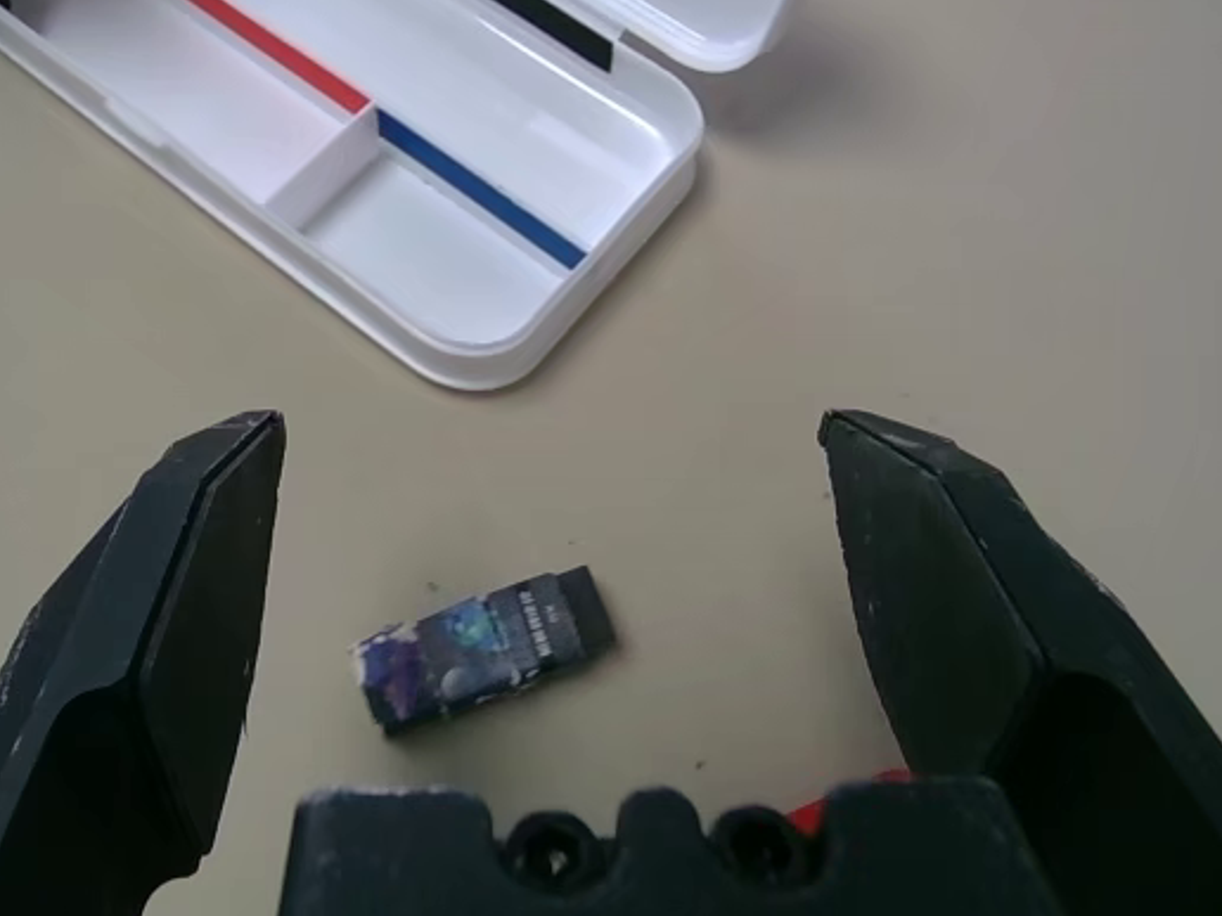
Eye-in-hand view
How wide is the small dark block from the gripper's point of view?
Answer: About 1.7 cm
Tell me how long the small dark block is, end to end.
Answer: About 4.4 cm
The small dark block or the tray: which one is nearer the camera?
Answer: The small dark block
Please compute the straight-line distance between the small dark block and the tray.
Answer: About 9.0 cm
